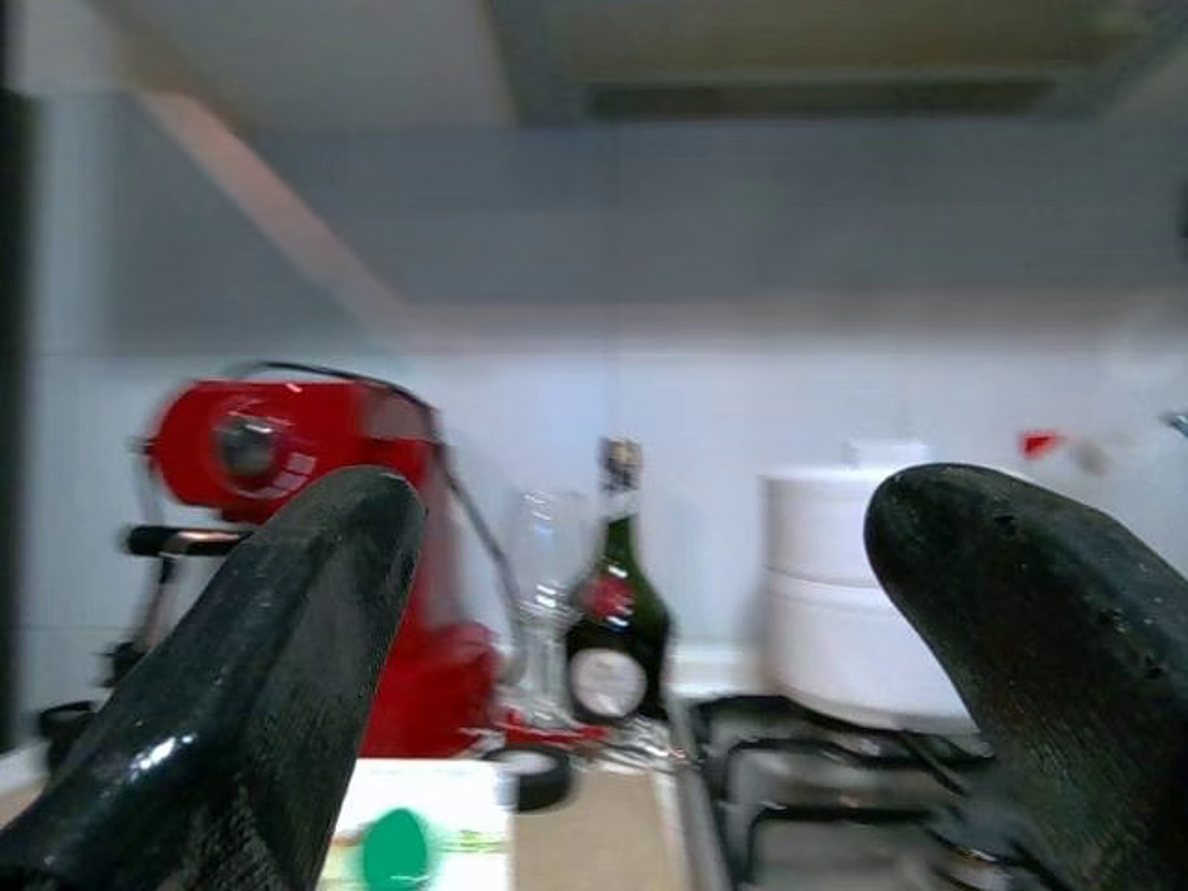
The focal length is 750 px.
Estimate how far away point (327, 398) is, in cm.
53.1
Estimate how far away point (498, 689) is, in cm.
60.6
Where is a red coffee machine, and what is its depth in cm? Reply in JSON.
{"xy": [236, 446], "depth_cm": 51.7}
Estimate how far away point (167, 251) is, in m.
0.806
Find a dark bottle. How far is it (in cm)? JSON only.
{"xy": [617, 641], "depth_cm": 59.8}
